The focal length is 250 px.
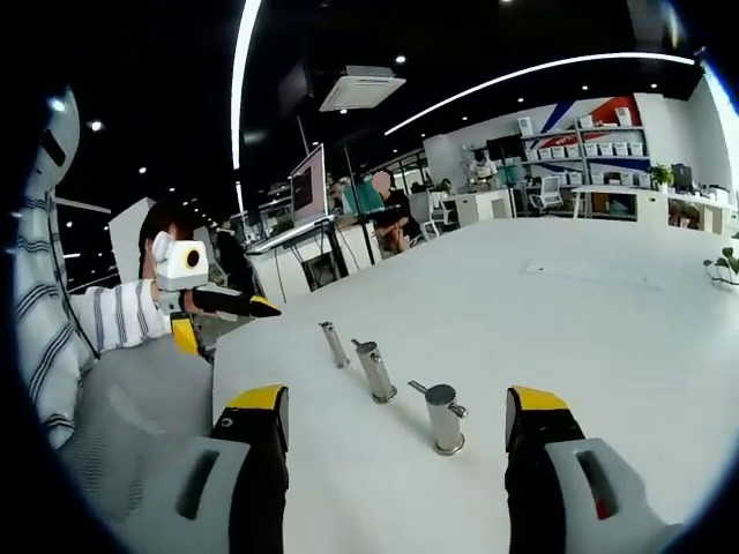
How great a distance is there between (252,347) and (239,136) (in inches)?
141.19

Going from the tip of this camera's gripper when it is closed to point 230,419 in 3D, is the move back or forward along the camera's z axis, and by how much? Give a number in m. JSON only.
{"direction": "back", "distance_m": 0.058}

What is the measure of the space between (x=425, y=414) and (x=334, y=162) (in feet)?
7.157

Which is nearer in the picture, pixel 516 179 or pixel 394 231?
pixel 394 231

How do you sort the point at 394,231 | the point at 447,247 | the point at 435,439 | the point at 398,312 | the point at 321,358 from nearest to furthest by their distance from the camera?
the point at 435,439
the point at 321,358
the point at 398,312
the point at 447,247
the point at 394,231

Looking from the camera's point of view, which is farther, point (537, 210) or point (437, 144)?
point (437, 144)

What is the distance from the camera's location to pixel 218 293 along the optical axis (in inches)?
10.77

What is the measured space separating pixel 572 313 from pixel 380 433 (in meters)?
0.280

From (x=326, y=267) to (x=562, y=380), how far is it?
264.3cm

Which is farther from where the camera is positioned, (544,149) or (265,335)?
(544,149)

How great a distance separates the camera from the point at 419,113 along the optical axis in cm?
394.0

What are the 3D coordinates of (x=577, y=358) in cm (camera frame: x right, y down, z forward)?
(20.0, 7.8, 18.8)

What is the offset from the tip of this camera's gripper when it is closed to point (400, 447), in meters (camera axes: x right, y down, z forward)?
(0.008, 0.074, 0.044)

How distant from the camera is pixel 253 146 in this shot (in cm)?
302.2

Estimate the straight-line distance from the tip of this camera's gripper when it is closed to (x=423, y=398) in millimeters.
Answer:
110

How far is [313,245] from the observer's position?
6.125 ft

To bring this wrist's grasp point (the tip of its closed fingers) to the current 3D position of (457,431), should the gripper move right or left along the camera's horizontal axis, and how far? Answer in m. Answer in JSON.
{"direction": "right", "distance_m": 0.047}

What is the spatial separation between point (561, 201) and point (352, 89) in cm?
382.6

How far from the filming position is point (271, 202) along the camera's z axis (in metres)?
4.608

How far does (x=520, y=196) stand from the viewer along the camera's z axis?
13.418 ft

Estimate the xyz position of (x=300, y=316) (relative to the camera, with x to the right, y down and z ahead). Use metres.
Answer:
(-0.183, 0.073, 0.504)

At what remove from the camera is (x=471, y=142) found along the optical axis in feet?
15.790

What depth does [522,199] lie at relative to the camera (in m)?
4.066

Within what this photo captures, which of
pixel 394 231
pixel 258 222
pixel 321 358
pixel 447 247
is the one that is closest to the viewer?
pixel 321 358

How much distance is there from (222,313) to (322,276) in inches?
96.93

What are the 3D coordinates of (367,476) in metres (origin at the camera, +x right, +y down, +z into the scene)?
(-0.014, 0.151, 0.147)

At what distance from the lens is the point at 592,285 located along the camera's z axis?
0.294m
